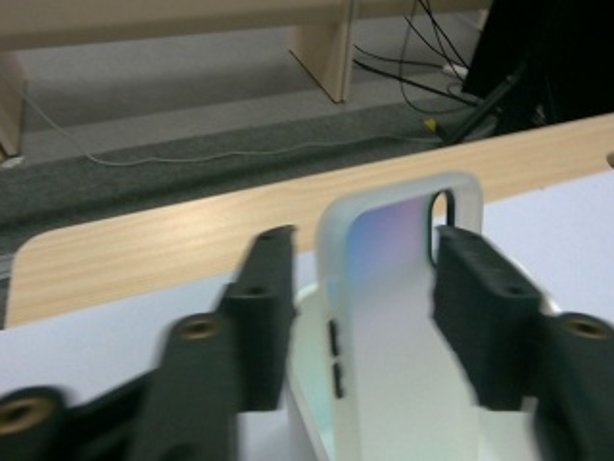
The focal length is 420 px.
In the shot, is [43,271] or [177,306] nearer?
[177,306]

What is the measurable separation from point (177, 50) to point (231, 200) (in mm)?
2020

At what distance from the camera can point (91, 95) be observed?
1.76 m

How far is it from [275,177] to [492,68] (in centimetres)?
83.8

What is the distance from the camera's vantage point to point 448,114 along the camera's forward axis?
68.74 inches

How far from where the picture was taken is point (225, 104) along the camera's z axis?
68.91 inches

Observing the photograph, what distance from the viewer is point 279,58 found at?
2070 mm

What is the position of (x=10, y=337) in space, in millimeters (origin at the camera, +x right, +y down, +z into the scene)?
(-163, 59, 237)

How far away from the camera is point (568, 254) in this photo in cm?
29.2

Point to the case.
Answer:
(400, 317)

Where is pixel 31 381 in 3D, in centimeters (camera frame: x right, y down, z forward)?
(-14.1, 7.7, 22.1)

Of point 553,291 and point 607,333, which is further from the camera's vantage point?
point 553,291

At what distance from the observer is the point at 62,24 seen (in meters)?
1.29

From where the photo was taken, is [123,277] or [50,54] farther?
[50,54]

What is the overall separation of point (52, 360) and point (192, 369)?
8.31 inches

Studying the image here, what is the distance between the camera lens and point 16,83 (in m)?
1.64

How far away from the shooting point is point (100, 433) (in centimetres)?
6.4

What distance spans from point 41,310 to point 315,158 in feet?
4.25
